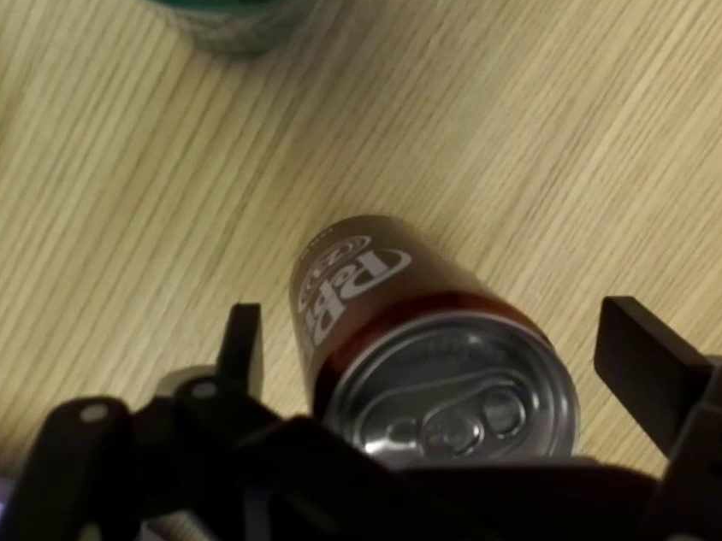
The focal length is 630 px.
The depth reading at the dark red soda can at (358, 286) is 0.157 meters.
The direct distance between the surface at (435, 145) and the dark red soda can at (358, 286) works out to 0.092 meters.
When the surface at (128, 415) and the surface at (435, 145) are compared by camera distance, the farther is the surface at (435, 145).
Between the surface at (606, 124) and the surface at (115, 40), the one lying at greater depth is the surface at (606, 124).
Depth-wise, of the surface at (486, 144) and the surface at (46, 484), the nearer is the surface at (46, 484).
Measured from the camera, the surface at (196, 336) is 0.233 meters away.
